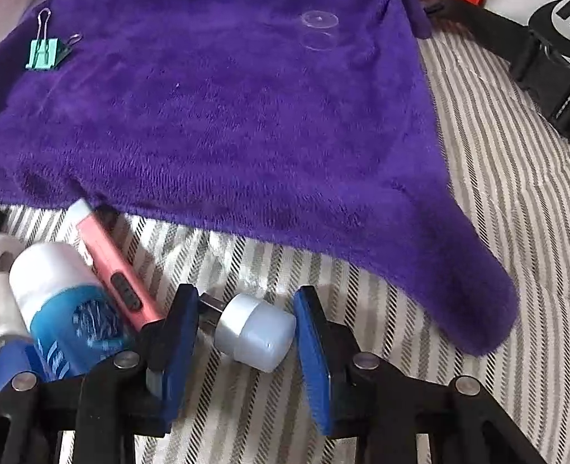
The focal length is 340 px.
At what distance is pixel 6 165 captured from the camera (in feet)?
0.411

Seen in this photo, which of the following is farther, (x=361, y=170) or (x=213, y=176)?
(x=361, y=170)

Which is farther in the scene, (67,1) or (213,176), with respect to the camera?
(67,1)

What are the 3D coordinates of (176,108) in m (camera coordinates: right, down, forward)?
(-0.060, -0.070, 0.179)

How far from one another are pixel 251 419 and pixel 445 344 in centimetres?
8.0

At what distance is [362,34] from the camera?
8.04 inches

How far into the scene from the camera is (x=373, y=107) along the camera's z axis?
0.579 ft

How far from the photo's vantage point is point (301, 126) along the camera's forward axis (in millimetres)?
170

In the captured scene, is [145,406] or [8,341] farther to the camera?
[8,341]

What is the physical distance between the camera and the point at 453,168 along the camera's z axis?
165 mm

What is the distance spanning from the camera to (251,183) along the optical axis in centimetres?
11.2

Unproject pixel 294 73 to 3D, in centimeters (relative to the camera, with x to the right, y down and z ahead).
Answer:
(0.7, -9.5, 19.1)

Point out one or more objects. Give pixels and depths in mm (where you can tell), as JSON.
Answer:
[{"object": "small clear plastic spool", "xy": [319, 30]}, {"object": "white cap", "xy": [47, 270], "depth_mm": 102}]

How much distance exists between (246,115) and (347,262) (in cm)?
9.4

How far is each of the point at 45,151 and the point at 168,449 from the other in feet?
0.438

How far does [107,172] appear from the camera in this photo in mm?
119

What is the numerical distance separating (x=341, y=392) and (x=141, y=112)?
0.177 metres

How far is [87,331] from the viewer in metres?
0.093
